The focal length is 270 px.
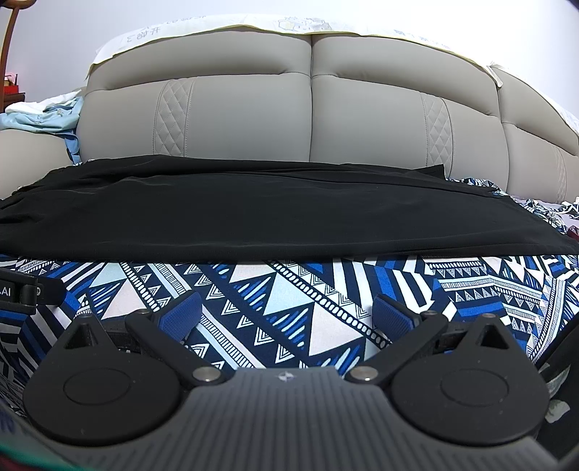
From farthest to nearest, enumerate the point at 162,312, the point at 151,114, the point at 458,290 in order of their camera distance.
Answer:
the point at 151,114
the point at 458,290
the point at 162,312

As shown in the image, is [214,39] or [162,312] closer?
[162,312]

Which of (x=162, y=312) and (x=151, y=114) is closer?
(x=162, y=312)

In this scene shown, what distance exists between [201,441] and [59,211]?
0.949 ft

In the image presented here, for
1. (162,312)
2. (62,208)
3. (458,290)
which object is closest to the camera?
(162,312)

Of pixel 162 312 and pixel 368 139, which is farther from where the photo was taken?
pixel 368 139

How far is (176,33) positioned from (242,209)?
0.649m

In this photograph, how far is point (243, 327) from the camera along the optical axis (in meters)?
0.141

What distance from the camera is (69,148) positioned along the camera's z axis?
1.726ft

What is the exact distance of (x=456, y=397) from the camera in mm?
42

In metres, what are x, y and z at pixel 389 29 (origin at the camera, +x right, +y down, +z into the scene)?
(0.289, -0.568, 0.563)

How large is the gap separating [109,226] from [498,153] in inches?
35.98

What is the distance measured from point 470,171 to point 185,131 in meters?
0.720

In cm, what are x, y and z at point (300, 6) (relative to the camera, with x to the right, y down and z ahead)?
(4.0, -63.9, 57.1)

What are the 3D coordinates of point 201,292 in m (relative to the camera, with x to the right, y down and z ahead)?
(-0.052, 0.037, 0.159)

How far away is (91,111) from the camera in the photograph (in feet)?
1.835

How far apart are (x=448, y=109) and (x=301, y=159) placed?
429 millimetres

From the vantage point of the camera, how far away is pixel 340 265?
18.5 cm

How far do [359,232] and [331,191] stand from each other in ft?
0.301

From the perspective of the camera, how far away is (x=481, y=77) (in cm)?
58.3

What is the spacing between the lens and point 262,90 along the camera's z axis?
57.1 centimetres

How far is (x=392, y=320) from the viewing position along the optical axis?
0.107m

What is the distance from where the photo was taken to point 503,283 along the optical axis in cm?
16.8
